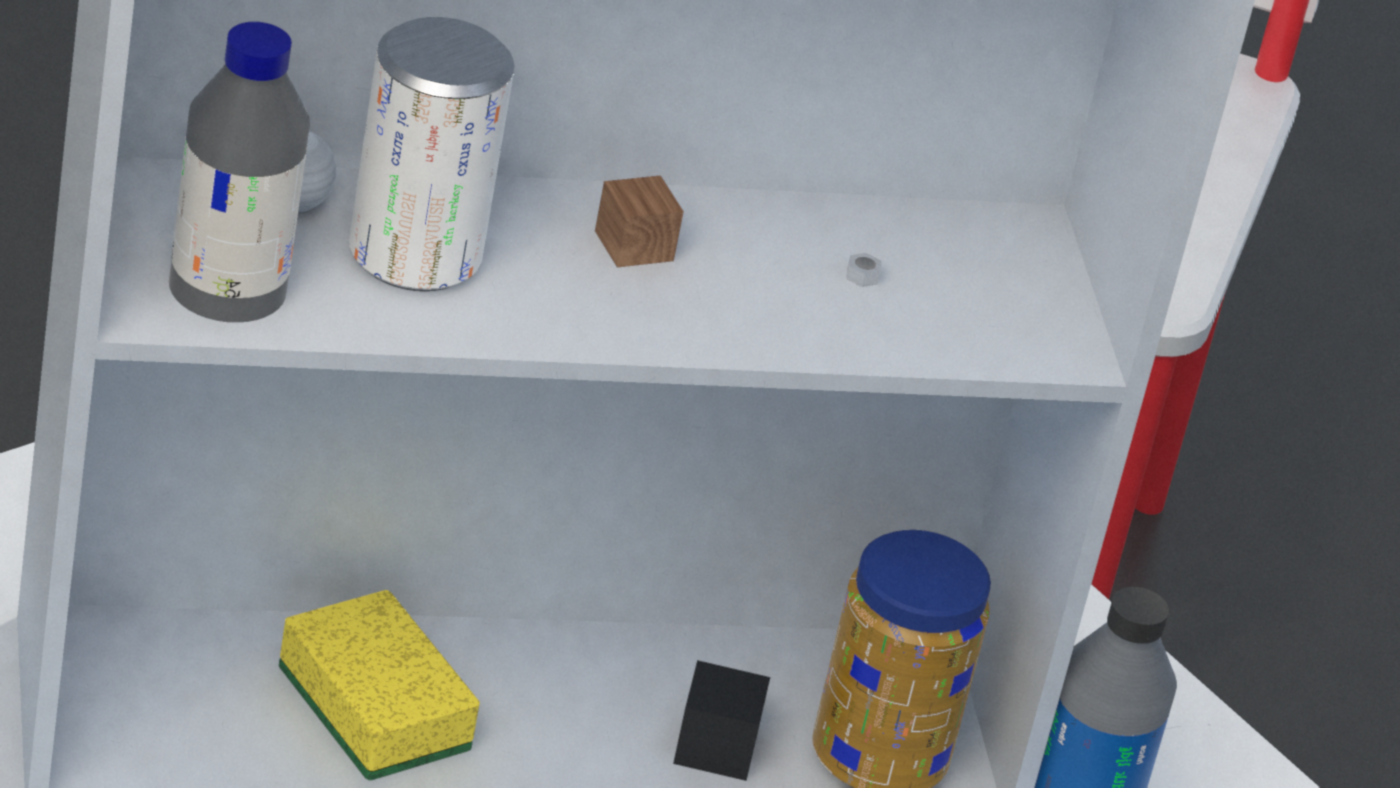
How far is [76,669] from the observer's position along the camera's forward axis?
2.480 m

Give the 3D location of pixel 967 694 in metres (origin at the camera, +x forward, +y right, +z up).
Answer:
(2.485, 0.141, -0.159)

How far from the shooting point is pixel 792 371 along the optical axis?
2.293 m

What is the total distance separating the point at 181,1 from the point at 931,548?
494 mm

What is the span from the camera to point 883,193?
7.955ft

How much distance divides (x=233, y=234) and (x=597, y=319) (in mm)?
193

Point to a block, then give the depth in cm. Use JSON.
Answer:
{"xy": [639, 221], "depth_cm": 232.4}

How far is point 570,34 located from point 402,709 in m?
0.370

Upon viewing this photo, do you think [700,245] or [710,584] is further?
[710,584]

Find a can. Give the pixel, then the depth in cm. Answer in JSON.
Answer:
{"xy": [430, 153], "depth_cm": 224.0}

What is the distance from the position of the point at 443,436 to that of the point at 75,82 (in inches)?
12.37

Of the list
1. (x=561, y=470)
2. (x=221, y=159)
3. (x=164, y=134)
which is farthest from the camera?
(x=561, y=470)

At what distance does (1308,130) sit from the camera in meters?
4.657

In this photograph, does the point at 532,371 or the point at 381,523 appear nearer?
the point at 532,371

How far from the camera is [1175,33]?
2.274 metres

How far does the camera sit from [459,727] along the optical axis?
2.462 m

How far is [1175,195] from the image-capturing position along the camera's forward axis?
2.264m

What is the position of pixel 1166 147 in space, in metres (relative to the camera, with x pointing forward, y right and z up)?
(2.281, 0.226, 0.119)

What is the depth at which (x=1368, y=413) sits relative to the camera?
429.6 centimetres
